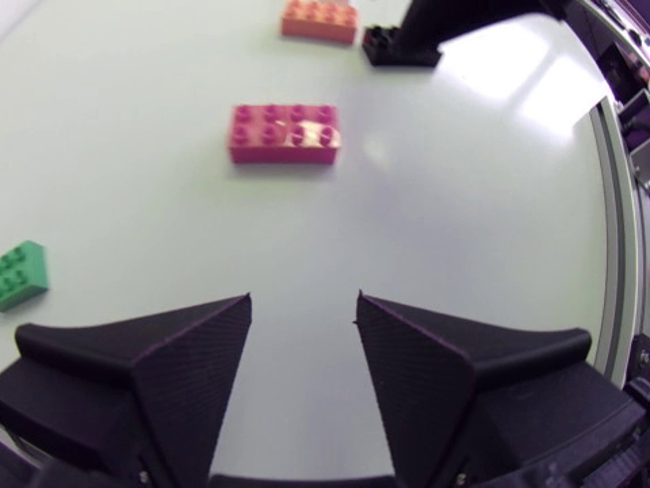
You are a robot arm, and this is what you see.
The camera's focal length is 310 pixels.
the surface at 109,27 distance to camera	0.203 m
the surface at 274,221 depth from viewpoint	0.169 m
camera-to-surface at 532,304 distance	0.175 m
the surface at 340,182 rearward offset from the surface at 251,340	0.029 m
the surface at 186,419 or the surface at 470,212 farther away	the surface at 470,212
